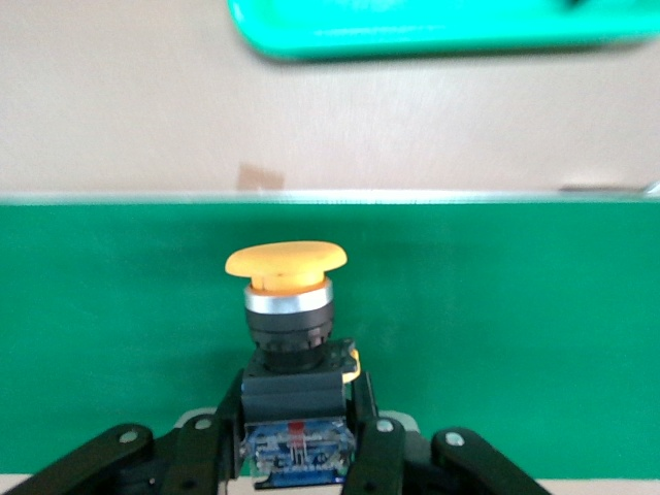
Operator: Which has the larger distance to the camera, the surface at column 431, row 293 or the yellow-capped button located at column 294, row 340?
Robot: surface at column 431, row 293
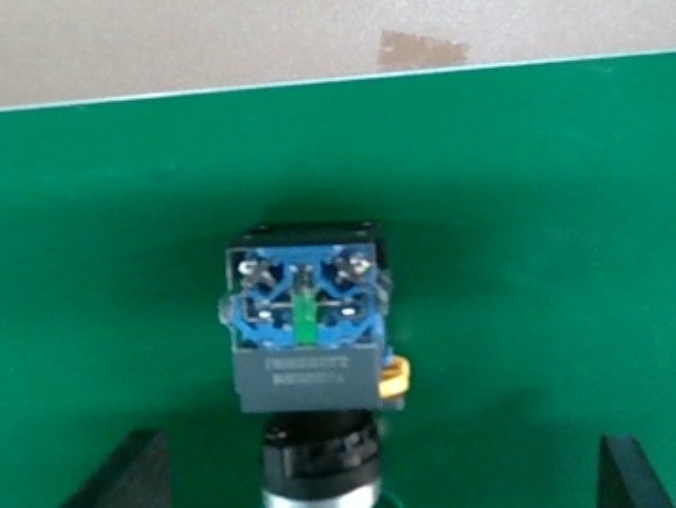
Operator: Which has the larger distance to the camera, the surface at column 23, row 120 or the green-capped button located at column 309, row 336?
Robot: surface at column 23, row 120
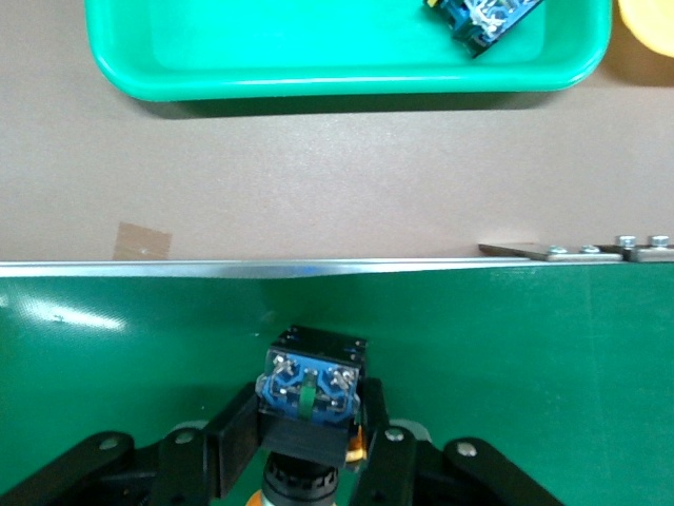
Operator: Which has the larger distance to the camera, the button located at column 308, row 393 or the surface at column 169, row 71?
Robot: surface at column 169, row 71
